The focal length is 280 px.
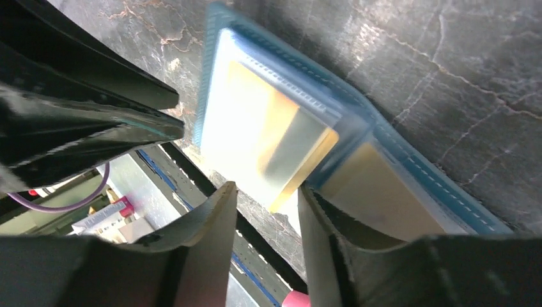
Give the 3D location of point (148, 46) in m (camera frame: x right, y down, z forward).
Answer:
(-0.094, -0.084, 0.213)

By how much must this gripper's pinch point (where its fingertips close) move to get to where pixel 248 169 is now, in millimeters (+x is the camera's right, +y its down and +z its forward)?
(-11, -9, 12)

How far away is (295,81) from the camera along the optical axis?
4.40 inches

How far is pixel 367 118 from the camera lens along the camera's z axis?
0.106m

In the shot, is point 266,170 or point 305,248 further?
point 266,170

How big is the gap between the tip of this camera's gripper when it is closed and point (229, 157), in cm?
3.3

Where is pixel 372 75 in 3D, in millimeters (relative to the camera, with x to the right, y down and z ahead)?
(38, -29, 100)

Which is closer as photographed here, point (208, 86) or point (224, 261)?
point (224, 261)

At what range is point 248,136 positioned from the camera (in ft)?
0.474

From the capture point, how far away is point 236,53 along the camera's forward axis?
4.74 inches

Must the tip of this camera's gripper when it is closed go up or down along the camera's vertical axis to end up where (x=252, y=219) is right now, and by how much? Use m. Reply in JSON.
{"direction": "down", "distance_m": 0.039}

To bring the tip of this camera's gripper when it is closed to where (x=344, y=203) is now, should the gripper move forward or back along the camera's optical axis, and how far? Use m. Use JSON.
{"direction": "back", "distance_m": 0.019}

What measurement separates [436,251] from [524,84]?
2.71 inches

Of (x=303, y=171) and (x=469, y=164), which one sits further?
(x=303, y=171)

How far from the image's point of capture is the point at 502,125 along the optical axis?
0.080 m

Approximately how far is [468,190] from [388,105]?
0.040 m

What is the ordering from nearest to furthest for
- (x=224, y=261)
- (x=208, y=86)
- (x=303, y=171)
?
1. (x=224, y=261)
2. (x=303, y=171)
3. (x=208, y=86)

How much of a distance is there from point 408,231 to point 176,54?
176mm

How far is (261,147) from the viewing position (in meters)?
0.142

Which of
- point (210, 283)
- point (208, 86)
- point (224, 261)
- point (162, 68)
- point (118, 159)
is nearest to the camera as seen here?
point (210, 283)

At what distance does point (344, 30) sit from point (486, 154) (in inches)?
2.46

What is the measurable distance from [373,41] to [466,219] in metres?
0.072

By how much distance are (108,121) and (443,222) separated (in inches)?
5.97

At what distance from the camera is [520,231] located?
0.091 metres

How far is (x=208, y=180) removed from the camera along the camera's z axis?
276mm

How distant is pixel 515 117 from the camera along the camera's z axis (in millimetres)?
77

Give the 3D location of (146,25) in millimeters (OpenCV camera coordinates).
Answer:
(-90, -94, 199)
